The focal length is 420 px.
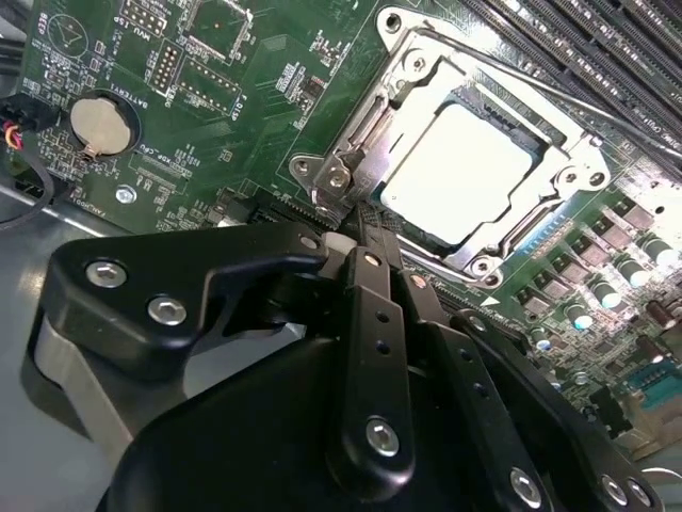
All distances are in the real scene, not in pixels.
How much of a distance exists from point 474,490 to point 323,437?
0.082 feet

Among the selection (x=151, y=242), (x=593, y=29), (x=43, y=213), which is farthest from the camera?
(x=43, y=213)

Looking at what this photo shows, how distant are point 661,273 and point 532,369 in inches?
4.57

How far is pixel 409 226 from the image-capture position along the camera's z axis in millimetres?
166

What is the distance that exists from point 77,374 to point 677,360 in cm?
23.5

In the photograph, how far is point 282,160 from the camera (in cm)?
15.4

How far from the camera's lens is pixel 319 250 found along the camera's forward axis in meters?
0.111

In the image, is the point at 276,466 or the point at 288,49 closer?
the point at 276,466

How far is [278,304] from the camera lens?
107 millimetres

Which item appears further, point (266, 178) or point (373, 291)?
point (266, 178)

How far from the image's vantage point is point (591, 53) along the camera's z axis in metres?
0.131

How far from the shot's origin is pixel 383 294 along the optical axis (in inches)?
4.17

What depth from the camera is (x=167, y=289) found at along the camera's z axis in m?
0.075

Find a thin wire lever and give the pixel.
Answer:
(513, 74)

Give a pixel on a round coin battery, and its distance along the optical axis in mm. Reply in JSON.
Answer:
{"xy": [102, 124], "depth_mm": 142}

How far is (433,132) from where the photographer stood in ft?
0.458

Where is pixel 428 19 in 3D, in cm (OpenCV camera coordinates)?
(2.7, -7.1, 12.7)

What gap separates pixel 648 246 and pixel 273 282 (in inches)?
6.14

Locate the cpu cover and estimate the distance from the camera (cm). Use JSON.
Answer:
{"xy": [393, 102], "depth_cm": 13.8}

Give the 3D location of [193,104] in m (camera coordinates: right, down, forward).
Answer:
(-0.050, -0.051, 0.144)
